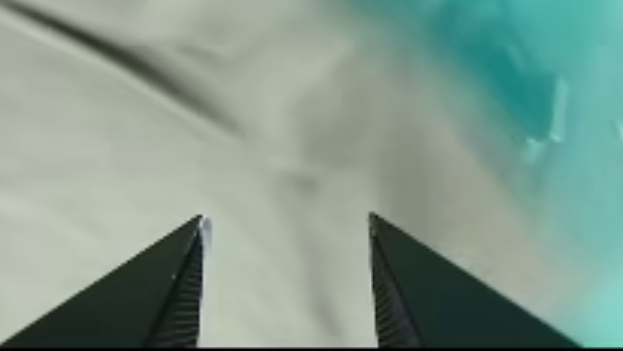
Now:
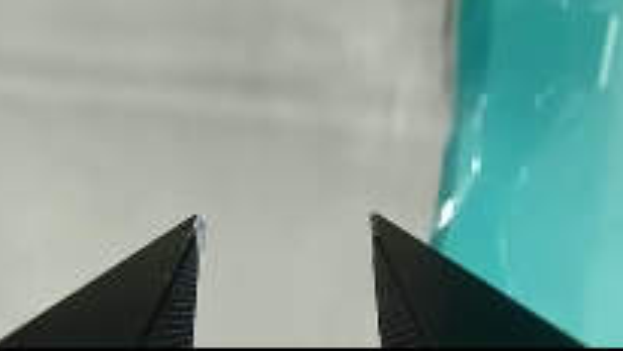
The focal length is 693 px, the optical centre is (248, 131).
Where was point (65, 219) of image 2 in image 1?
out of view
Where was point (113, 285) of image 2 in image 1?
on the gripper
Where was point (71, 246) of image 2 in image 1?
out of view
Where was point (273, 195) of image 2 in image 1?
out of view
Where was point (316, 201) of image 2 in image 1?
out of view
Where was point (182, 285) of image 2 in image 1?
on the gripper
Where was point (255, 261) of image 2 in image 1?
out of view
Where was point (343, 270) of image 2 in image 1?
out of view
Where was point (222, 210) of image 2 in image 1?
out of view
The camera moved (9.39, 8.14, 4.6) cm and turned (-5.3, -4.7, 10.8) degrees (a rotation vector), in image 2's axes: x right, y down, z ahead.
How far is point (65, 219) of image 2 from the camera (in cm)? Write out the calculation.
In image 1: out of view, so can't triangulate
Depth ≈ 30.7 cm
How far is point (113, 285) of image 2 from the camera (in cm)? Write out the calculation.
In image 1: it moves with the camera, so can't triangulate
Depth ≈ 12.6 cm
